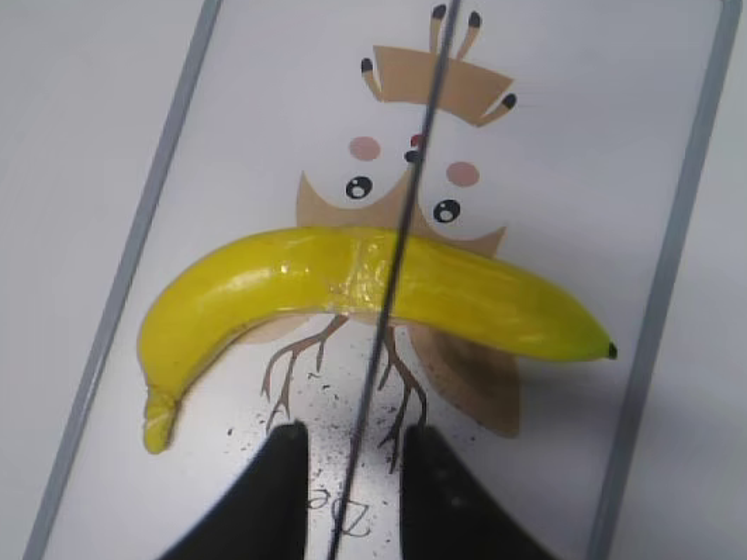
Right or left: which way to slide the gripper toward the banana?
Left.
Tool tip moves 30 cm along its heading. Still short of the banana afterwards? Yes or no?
No.
